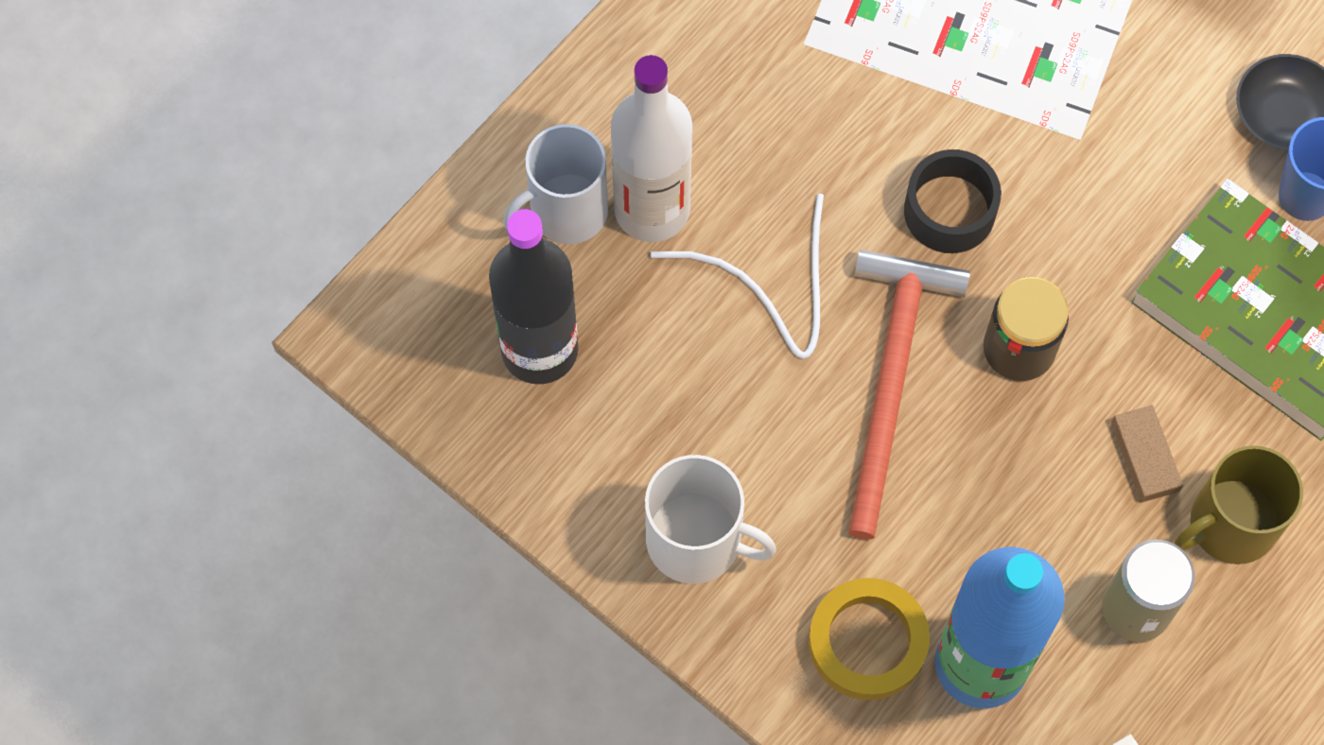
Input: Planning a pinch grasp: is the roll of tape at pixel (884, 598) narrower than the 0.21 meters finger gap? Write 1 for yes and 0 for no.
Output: 1
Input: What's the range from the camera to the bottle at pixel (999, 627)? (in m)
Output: 2.22 meters.
